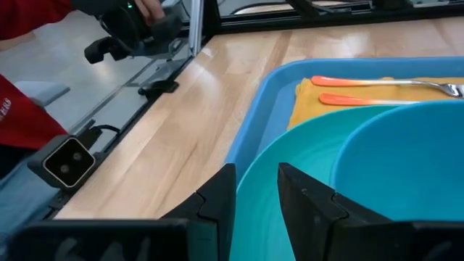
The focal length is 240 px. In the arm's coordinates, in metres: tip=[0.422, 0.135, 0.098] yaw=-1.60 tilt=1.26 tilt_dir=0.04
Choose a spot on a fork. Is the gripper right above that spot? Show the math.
Fork: at (453, 90)
Going straight down, the gripper lands: below the image
Offset right in the image ≈ 0.212 m
Offset up in the image ≈ 0.150 m
Image right, in the arm's axes = (cos(yaw), sin(yaw)) = (cos(-1.60), sin(-1.60)) = (-0.029, -1.000)
Image up, in the arm's axes = (-sin(yaw), cos(yaw)) = (1.000, -0.029)
Move = offset right × image right + offset up × image up = 0.212 × (-0.029, -1.000) + 0.150 × (1.000, -0.029) = (0.144, -0.216) m
Target = tip + move = (0.422, 0.135) + (0.144, -0.216) = (0.566, -0.081) m
Distance to move = √(0.144² + (-0.216)²) = 0.260 m
Lined up (within 0.02 m)? 0.260 ≥ 0.02, so no
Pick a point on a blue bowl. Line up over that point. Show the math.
Blue bowl: at (399, 173)
Going straight down, the gripper lands: below the image
Offset right in the image ≈ 0.086 m
Offset up in the image ≈ 0.026 m
Image right, in the arm's axes = (cos(yaw), sin(yaw)) = (cos(-1.60), sin(-1.60)) = (-0.029, -1.000)
Image up, in the arm's axes = (-sin(yaw), cos(yaw)) = (1.000, -0.029)
Move = offset right × image right + offset up × image up = 0.086 × (-0.029, -1.000) + 0.026 × (1.000, -0.029) = (0.024, -0.087) m
Target = tip + move = (0.422, 0.135) + (0.024, -0.087) = (0.446, 0.048) m
Distance to move = √(0.024² + (-0.087)²) = 0.090 m
Lined up to begin with (within 0.02 m)? 0.090 ≥ 0.02, so no
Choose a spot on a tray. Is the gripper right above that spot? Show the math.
Tray: at (264, 123)
Going straight down, the gripper lands: below the image
Offset right in the image ≈ 0.009 m
Offset up in the image ≈ 0.151 m
Image right, in the arm's axes = (cos(yaw), sin(yaw)) = (cos(-1.60), sin(-1.60)) = (-0.029, -1.000)
Image up, in the arm's axes = (-sin(yaw), cos(yaw)) = (1.000, -0.029)
Move = offset right × image right + offset up × image up = 0.009 × (-0.029, -1.000) + 0.151 × (1.000, -0.029) = (0.151, -0.013) m
Target = tip + move = (0.422, 0.135) + (0.151, -0.013) = (0.573, 0.122) m
Distance to move = √(0.151² + (-0.013)²) = 0.152 m
Lined up (within 0.02 m)? 0.152 ≥ 0.02, so no
